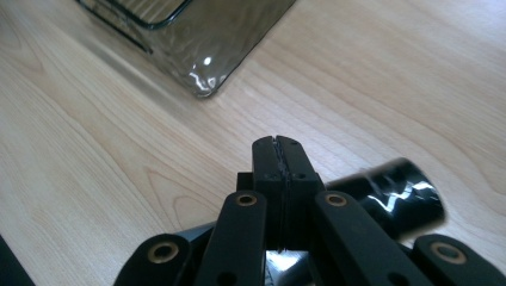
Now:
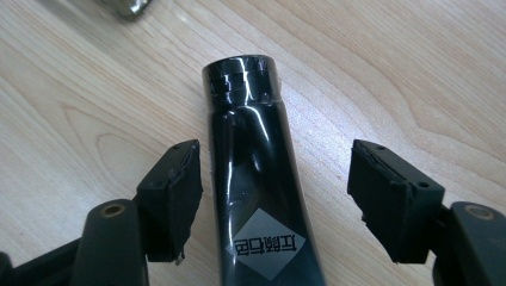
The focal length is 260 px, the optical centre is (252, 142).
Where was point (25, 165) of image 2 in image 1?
[112, 223]
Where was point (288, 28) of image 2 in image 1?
[345, 98]
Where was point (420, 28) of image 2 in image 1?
[477, 93]
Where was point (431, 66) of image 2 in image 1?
[496, 129]
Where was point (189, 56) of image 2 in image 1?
[256, 126]
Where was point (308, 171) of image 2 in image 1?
hidden
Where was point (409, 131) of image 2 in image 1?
[484, 195]
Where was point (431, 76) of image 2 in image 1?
[498, 139]
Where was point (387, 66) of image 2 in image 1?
[448, 130]
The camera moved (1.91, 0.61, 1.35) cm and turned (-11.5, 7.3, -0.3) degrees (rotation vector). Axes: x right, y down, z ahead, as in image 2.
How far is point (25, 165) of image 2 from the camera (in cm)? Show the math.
Match in image 1: (112, 223)
Lens distortion: small
With the camera's turn undone = (112, 223) rotated by (11.5, -7.3, 0.3) degrees = (73, 172)
Disparity in x = 73 - 25 = 48 px
Pixels from centre = 73 - 252 = -179 px
Depth = (focal length · move right - pixels from centre · move ahead) / disparity = (260 · 1.91 - (-179) · 1.35) / 48 = (496.6 - (-241.65)) / 48 = 738.25 / 48 = 15.4 cm
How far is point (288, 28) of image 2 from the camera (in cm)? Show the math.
Match in image 1: (345, 98)
Lens distortion: small
With the camera's turn undone = (345, 98) rotated by (11.5, -7.3, 0.3) degrees = (313, 45)
Disparity in x = 313 - 288 = 25 px
Pixels from centre = 313 - 252 = 61 px
Depth = (focal length · move right - pixels from centre · move ahead) / disparity = (260 · 1.91 - 61 · 1.35) / 25 = (496.6 - 82.35) / 25 = 414.25 / 25 = 16.6 cm
